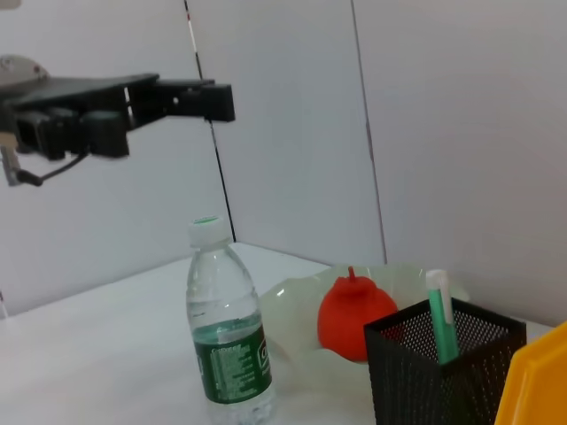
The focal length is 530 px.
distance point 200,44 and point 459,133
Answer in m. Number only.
0.540
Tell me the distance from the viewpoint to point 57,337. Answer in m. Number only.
0.712
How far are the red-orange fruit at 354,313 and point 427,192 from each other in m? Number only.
0.177
